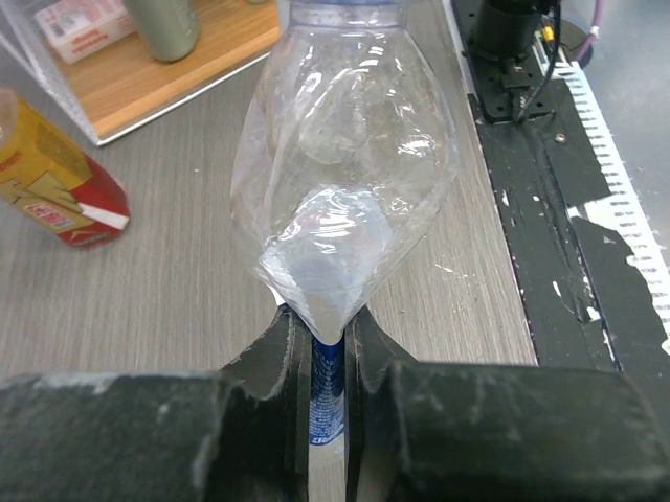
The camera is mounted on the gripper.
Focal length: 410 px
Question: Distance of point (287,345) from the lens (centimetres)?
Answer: 9.4

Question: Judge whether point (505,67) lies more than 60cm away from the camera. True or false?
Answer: false

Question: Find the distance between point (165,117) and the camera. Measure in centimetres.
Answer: 45.0

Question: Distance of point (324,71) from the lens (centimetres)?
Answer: 9.5

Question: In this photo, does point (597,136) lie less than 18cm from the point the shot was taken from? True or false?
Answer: false

